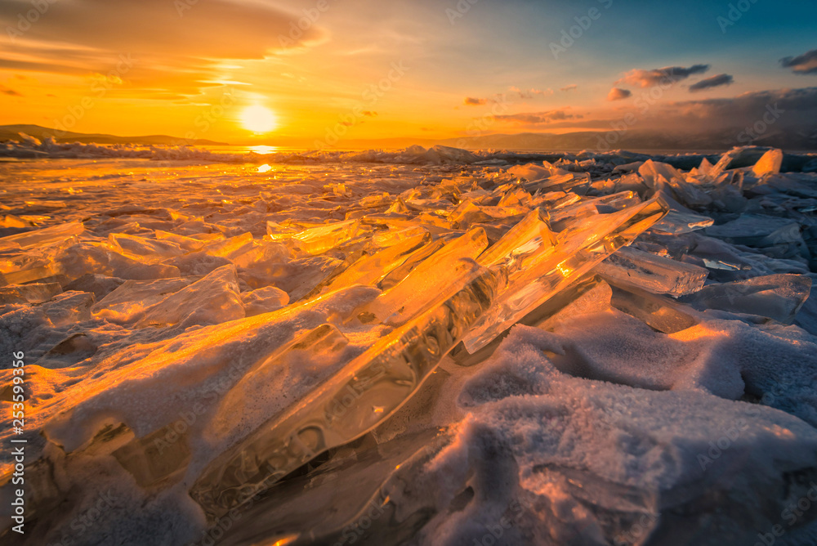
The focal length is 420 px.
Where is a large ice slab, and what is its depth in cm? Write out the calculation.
Position in the image: (756, 296)
Edges: (683, 299), (809, 293)
Span in the image = sqrt((809 - 683)^2 + (299 - 293)^2) = 126 px
Real span: about 70.0 cm
Distance = focal length * real span / span in the image = 420 * 70.0 / 126 = 233.3 cm
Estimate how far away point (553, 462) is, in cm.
125.1
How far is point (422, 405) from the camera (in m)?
1.69
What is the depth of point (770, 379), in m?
1.62
